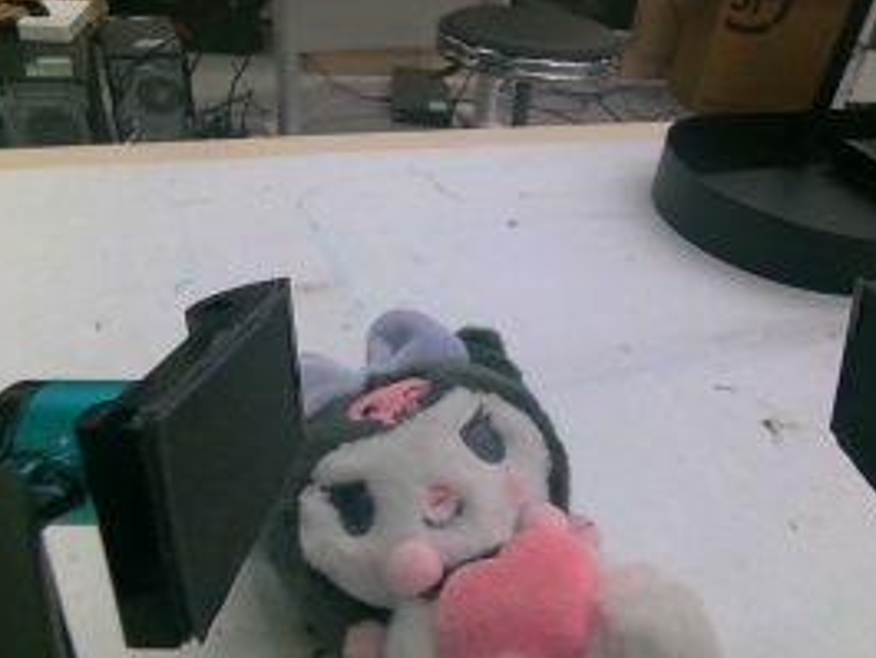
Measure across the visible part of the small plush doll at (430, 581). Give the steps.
True span: about 5.6 cm
Edge pixels: (341, 650), (567, 477)
Apparent span = sqrt((567 - 341)^2 + (650 - 477)^2) = 285 px
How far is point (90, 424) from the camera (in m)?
0.065
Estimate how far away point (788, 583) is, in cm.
18.8
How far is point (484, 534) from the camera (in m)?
0.135
